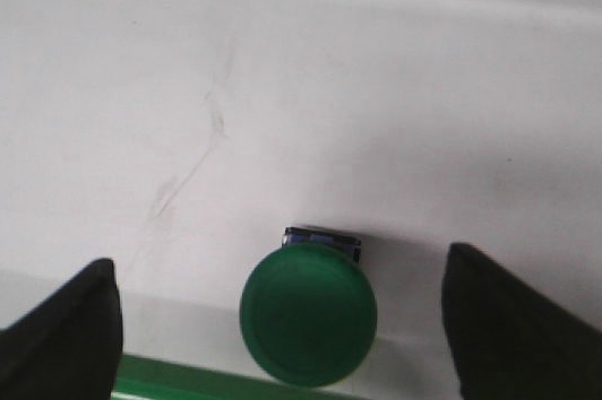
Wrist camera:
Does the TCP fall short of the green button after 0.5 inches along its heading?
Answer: Yes.
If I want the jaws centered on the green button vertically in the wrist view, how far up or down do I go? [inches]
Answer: down: 1.1
